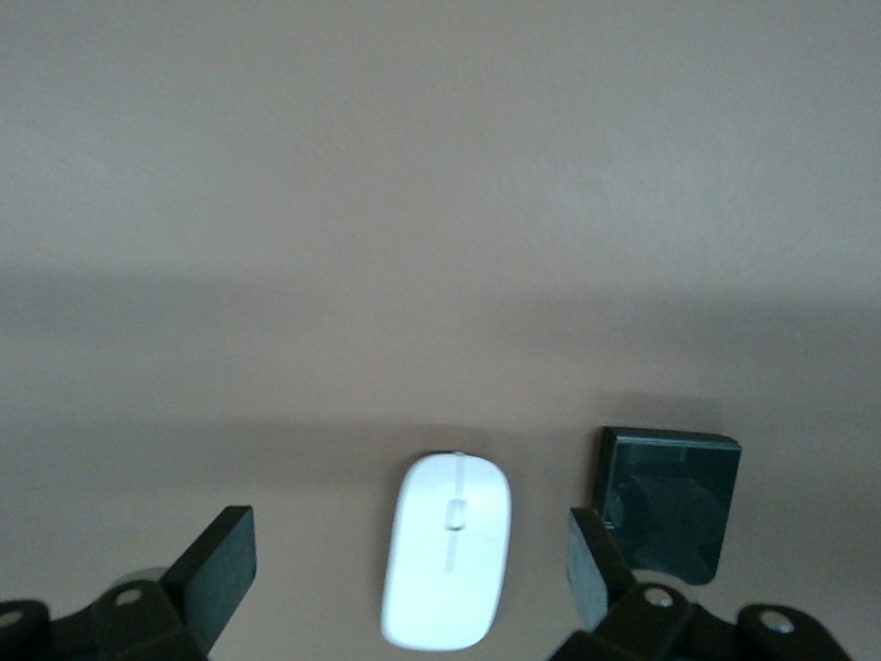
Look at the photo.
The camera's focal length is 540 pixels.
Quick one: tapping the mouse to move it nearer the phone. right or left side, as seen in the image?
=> left
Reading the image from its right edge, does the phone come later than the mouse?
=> no
